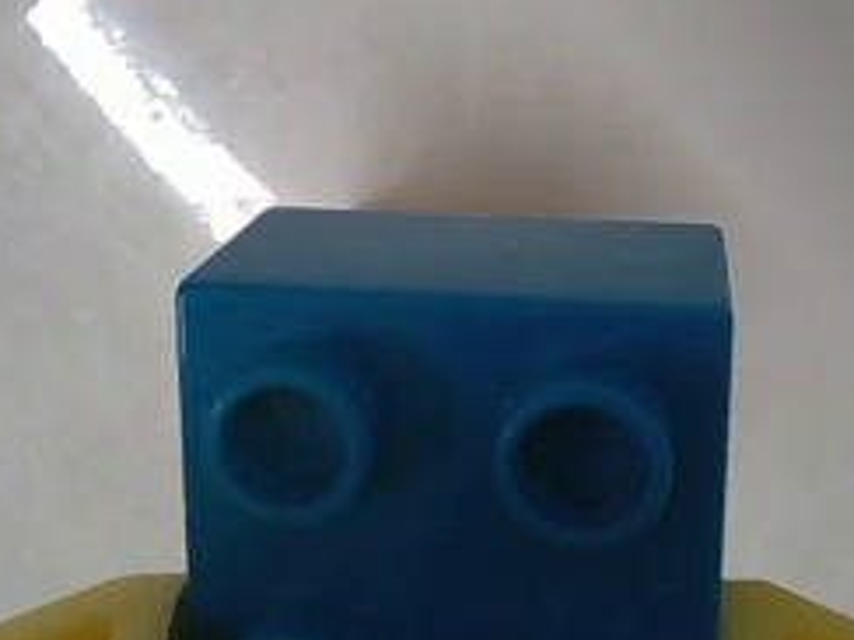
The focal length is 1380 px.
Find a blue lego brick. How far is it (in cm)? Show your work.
Location: (460, 417)
Edge pixels: (187, 600), (719, 612)
Size in the image = √((719 − 187)² + (612 − 600)²) = 532 px
Actual size ≈ 3.0 cm
Distance = focal length × actual size / size in the image = 1380 × 3.0 / 532 = 7.8 cm
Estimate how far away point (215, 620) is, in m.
0.082
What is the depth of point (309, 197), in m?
0.194
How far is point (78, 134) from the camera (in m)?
0.202
